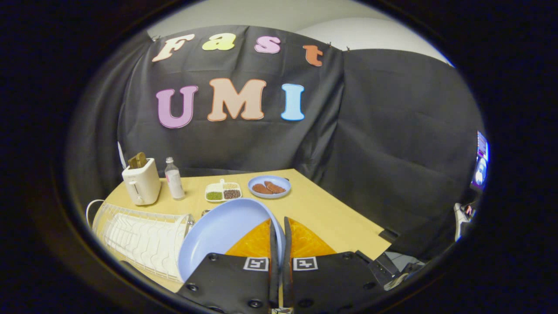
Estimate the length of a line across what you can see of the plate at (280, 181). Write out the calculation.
Physical size: about 19.9 cm
Edge pixels: (248, 187), (290, 187)
Size in the image = 290 - 248 = 42 px
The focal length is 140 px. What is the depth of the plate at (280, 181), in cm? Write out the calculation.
Distance = focal length * physical size / size in the image = 140 * 19.9 / 42 = 66.3 cm
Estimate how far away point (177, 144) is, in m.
0.724
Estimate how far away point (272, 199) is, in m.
0.571
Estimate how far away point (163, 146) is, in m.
0.689
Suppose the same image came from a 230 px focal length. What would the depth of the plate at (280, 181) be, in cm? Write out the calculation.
Distance = focal length * physical size / size in the image = 230 * 19.9 / 42 = 109.0 cm
